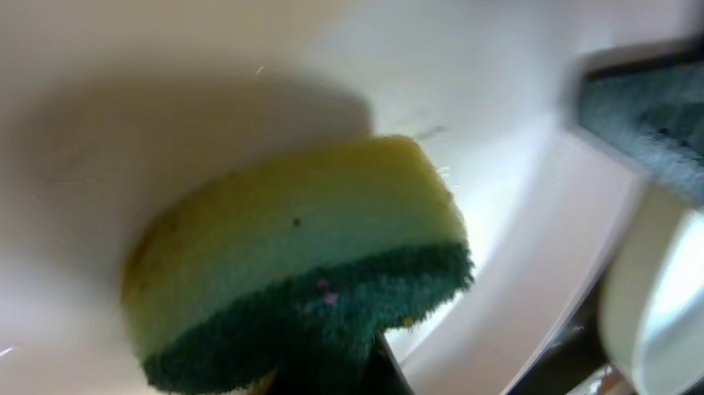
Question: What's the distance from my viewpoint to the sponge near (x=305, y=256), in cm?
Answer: 6.3 cm

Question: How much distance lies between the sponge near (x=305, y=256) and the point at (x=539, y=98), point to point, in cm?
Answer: 7.7 cm

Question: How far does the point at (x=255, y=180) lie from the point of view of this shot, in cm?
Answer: 7.0 cm

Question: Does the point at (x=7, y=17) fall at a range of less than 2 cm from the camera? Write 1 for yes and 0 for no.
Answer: 0

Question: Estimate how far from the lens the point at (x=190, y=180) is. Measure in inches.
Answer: 2.7 in

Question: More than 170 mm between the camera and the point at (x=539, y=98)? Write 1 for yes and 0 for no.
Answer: 0

